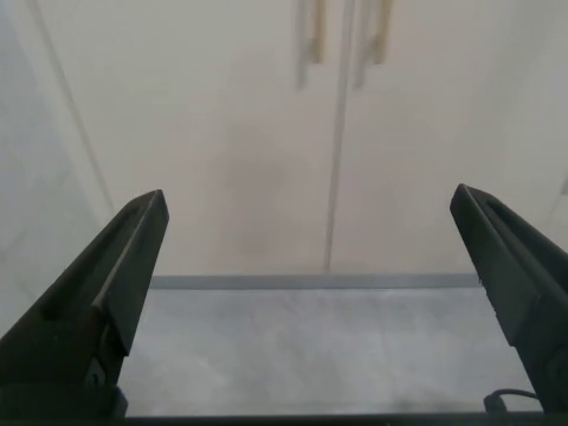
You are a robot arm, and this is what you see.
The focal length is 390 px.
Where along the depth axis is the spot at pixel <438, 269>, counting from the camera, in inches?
about 31.5 inches
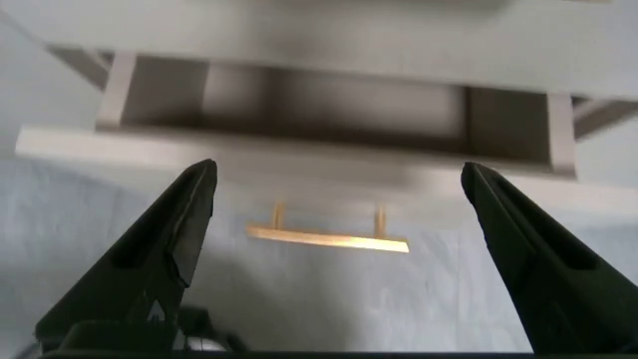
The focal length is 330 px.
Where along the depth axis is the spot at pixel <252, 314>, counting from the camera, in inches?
about 27.3 inches
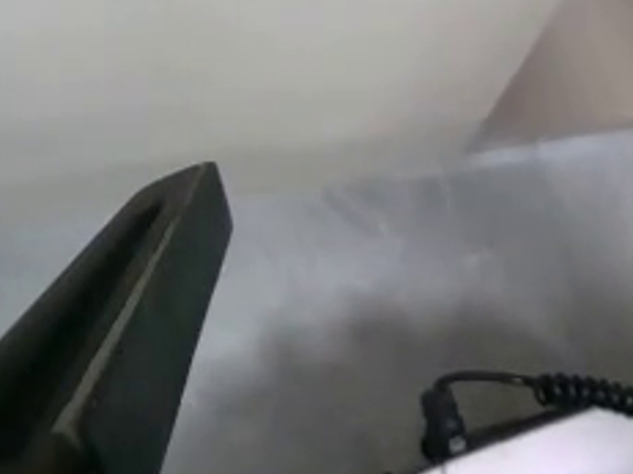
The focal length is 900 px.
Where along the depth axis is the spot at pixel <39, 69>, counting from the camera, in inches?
about 17.5 inches
